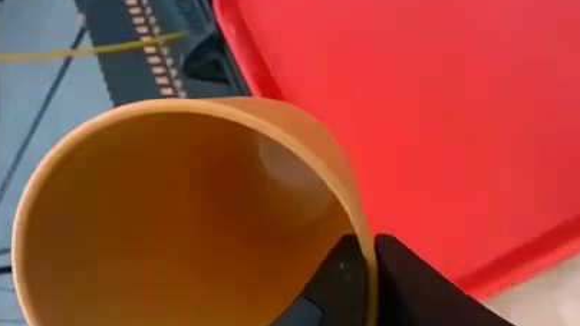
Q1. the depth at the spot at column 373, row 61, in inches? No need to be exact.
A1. It's roughly 16 inches from the lens.

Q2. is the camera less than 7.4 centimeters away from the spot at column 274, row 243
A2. No.

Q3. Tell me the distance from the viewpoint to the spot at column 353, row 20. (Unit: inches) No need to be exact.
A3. Looks like 17 inches.

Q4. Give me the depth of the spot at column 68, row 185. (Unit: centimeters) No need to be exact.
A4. It's roughly 11 centimeters from the lens.

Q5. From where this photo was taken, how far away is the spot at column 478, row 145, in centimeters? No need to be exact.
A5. The spot at column 478, row 145 sits about 35 centimeters away.

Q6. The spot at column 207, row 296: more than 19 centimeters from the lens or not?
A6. No.

